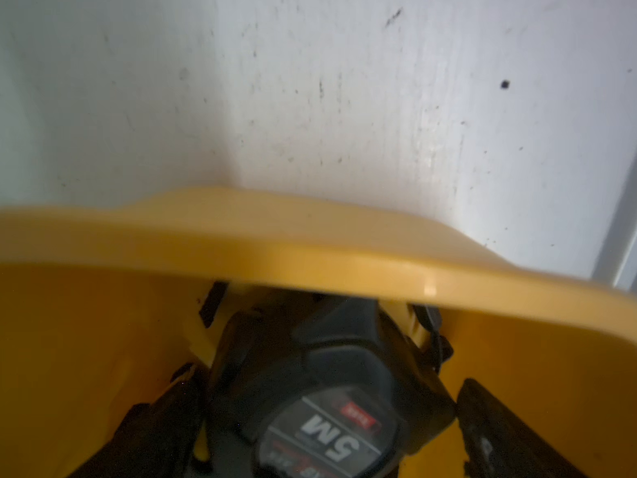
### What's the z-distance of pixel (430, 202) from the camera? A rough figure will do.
10 centimetres

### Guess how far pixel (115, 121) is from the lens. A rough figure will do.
9 centimetres

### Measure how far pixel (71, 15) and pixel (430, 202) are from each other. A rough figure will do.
12 centimetres

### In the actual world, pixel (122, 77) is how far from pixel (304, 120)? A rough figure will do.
5 centimetres

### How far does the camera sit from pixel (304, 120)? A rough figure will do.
9 centimetres

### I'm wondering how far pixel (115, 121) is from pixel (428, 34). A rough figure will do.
10 centimetres

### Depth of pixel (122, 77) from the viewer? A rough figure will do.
8 centimetres

